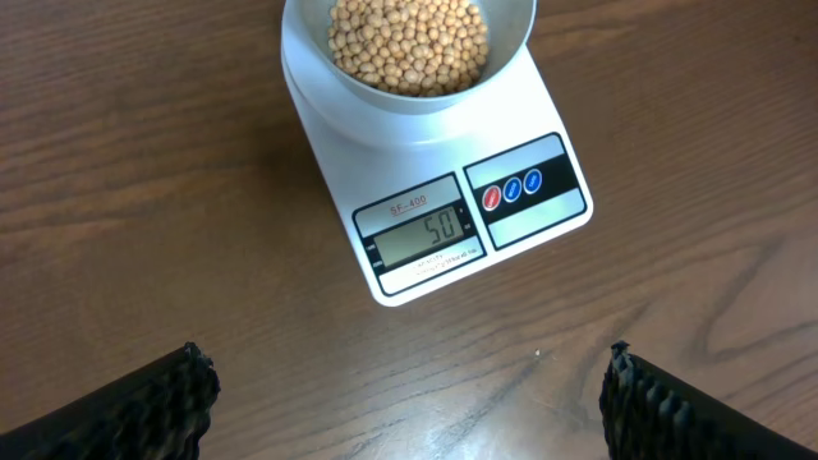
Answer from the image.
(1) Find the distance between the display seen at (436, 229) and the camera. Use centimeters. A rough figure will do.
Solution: approx. 25 cm
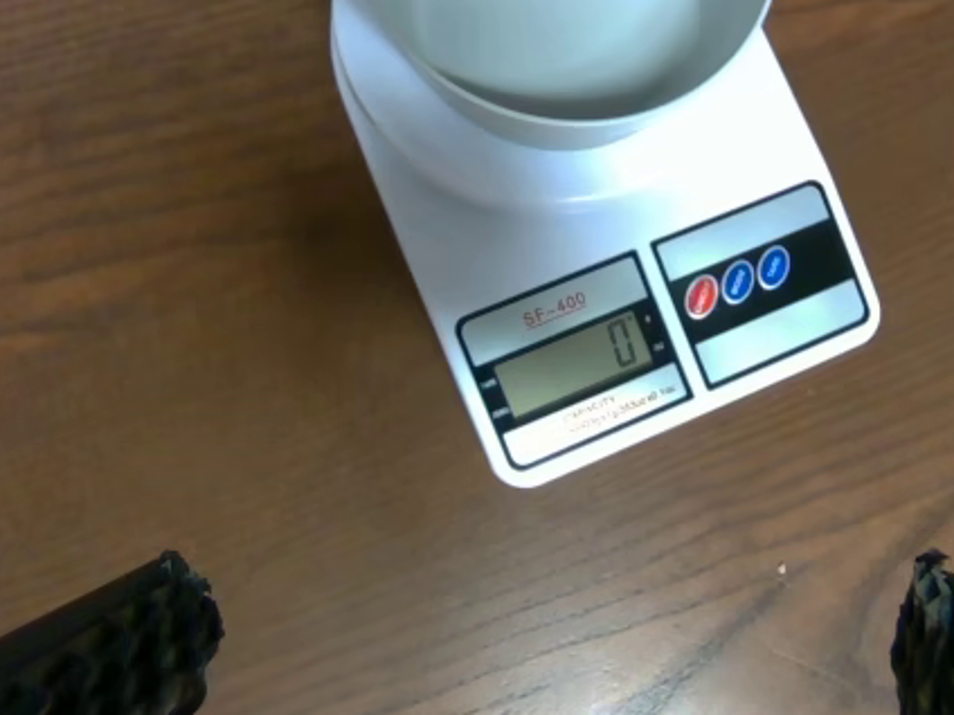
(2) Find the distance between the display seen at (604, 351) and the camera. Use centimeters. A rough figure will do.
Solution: approx. 25 cm
